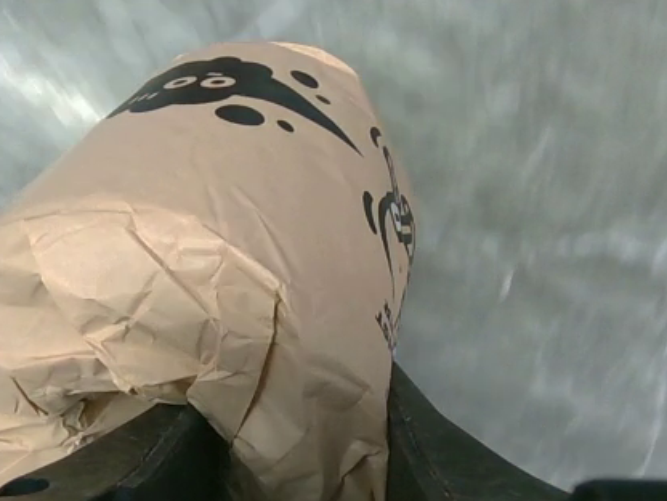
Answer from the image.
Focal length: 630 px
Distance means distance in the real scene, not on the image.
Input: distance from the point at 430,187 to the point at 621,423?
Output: Close to 14.9 centimeters.
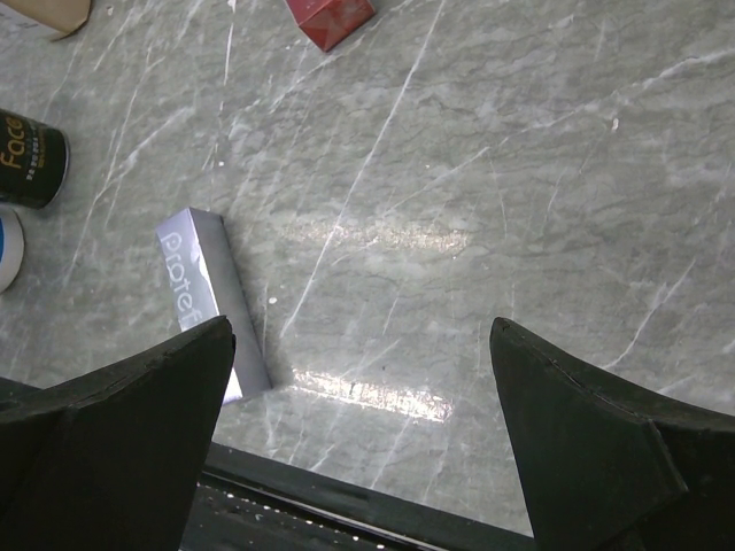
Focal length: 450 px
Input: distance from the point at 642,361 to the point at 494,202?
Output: Close to 14.1 centimeters.
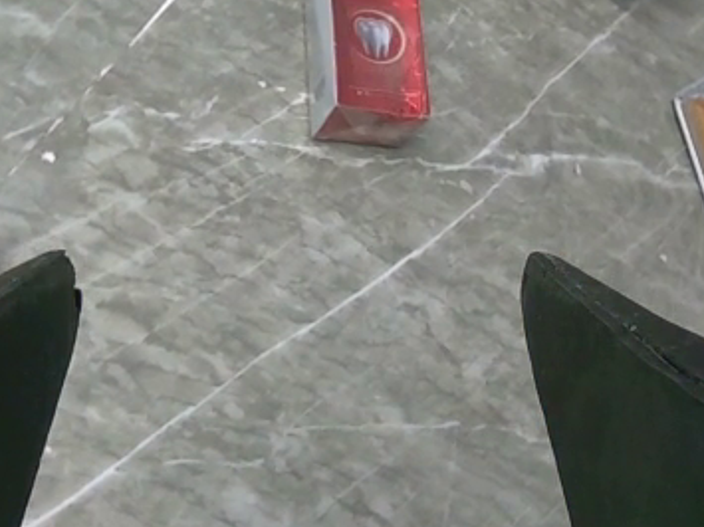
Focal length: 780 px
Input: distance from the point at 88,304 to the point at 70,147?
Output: Close to 7.9 centimeters.
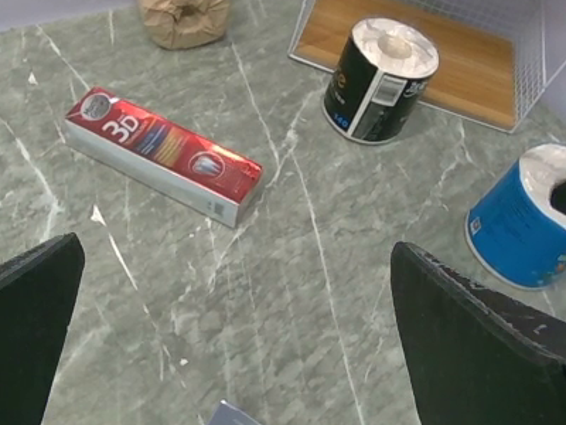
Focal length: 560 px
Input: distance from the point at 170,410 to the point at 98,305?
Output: Close to 10.7 centimeters.
